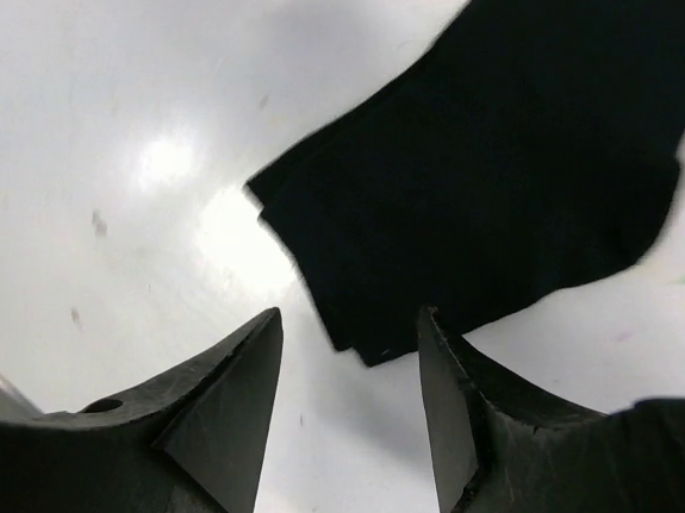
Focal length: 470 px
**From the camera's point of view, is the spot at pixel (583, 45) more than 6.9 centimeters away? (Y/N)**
Y.

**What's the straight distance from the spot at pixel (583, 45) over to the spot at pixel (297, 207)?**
About 11.6 centimeters.

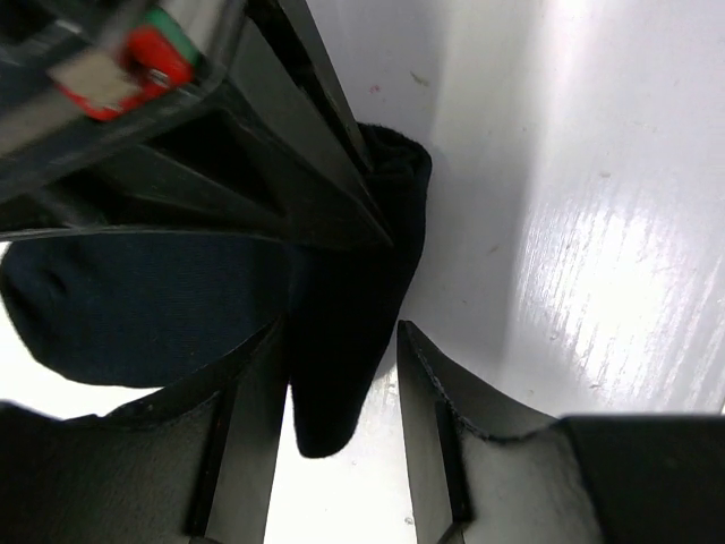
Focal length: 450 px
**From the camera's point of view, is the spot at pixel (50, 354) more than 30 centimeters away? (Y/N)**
N.

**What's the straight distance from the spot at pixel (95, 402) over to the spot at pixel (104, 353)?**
About 4.7 centimeters.

